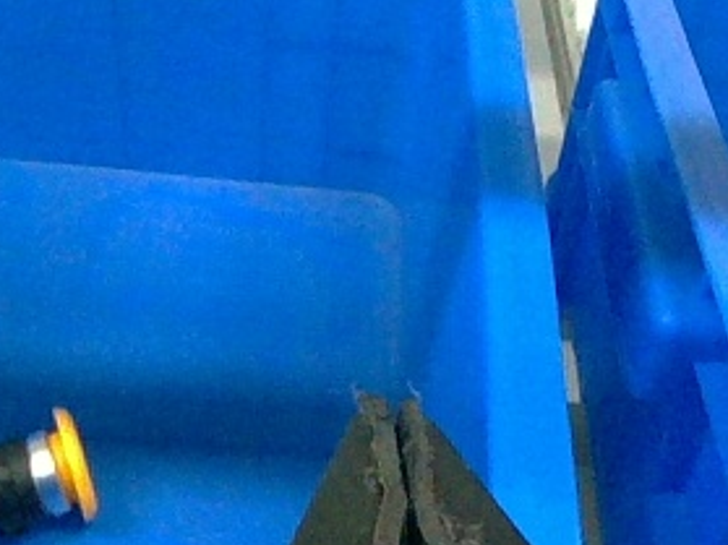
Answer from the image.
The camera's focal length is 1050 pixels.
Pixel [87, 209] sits 18.3 inches from the camera.
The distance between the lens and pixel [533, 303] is 8.9 inches.
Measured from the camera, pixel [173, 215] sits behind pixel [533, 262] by 9.1 inches.
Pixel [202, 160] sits 18.7 inches from the camera.
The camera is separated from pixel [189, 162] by 18.8 inches.
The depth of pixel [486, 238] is 9.5 inches.
